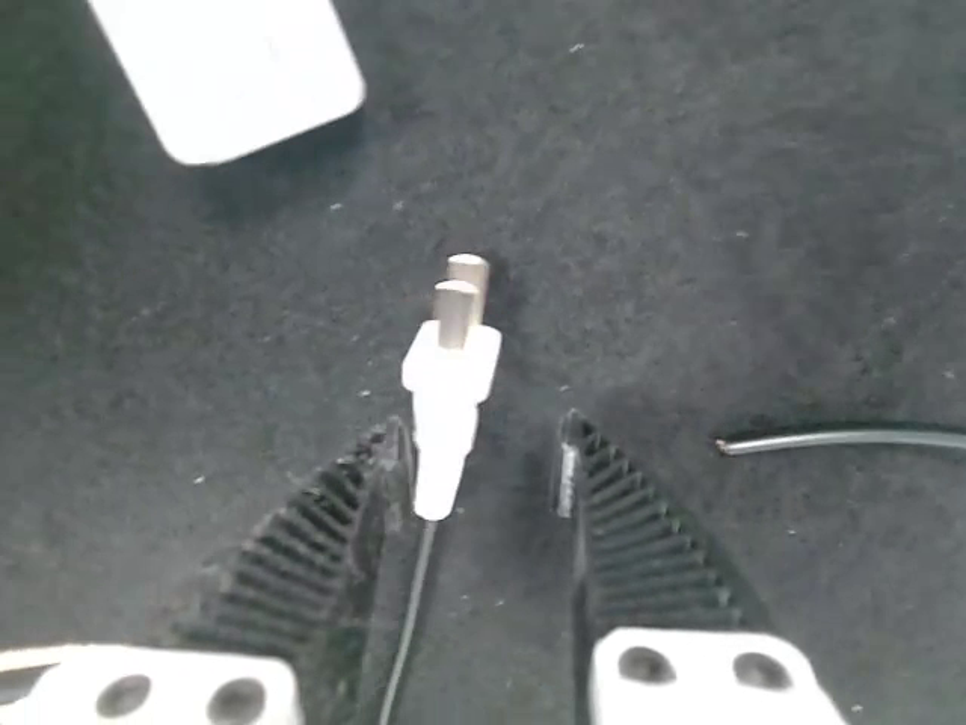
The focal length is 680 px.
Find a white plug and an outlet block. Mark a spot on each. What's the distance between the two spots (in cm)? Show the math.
White plug: pixel (450, 379), depth ≈ 11.4 cm
Outlet block: pixel (225, 67), depth ≈ 11.3 cm
Gap across the image ≈ 6.3 cm
Depth gap = 11.4 − 11.3 = 0.1 cm
Distance = √(gap across the image² + depth gap²) = √(6.3² + 0.1²) = 6.3 cm
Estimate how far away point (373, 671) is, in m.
0.160
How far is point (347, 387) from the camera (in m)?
0.136
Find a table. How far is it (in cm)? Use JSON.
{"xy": [755, 182], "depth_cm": 12.9}
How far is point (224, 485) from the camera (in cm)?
14.1
